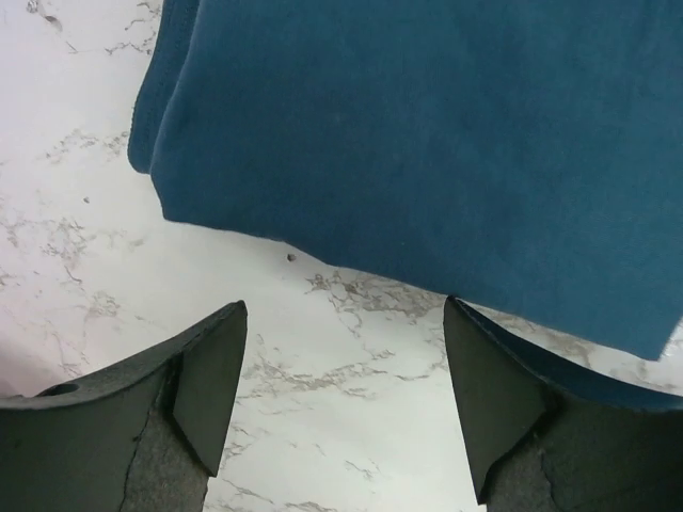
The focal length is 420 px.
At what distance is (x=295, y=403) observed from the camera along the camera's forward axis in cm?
24.6

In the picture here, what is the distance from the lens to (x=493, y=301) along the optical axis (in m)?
0.141

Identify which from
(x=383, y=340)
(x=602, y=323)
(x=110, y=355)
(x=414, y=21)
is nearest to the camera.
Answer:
(x=414, y=21)

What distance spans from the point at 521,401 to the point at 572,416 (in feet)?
0.064

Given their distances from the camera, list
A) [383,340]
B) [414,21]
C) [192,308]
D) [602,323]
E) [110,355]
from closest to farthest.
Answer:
1. [414,21]
2. [602,323]
3. [383,340]
4. [192,308]
5. [110,355]

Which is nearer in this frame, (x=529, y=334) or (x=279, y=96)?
(x=279, y=96)

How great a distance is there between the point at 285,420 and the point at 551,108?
21.5 centimetres

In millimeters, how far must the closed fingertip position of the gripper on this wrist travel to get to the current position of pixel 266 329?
100

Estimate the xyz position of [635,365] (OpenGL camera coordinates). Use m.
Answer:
(0.131, -0.049, -0.188)

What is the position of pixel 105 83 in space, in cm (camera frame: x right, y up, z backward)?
(-12.9, 9.3, -22.0)

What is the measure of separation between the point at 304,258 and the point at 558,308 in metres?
0.122

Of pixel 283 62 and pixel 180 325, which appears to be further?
pixel 180 325

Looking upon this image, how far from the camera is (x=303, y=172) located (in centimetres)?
13.1

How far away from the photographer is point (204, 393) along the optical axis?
10.7 centimetres

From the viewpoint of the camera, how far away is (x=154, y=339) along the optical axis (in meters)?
0.262

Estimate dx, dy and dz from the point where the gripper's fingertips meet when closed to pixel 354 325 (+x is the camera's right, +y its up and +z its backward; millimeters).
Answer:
(6, -17, -72)

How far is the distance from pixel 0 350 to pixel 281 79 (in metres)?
0.319

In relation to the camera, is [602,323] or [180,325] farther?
[180,325]

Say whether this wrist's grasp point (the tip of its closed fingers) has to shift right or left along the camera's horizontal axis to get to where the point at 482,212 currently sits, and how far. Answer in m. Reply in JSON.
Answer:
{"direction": "right", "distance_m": 0.045}

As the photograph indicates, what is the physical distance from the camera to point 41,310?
282 mm

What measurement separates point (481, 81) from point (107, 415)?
0.423 ft

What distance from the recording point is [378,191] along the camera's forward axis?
13.0 cm

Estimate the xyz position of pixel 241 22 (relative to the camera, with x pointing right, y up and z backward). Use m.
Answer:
(-0.031, 0.069, -0.121)

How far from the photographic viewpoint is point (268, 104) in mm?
128

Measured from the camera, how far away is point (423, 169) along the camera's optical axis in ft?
0.425

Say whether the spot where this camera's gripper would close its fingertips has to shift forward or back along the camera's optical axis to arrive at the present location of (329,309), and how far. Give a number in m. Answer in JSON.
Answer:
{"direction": "forward", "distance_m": 0.073}

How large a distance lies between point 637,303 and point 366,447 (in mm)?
162
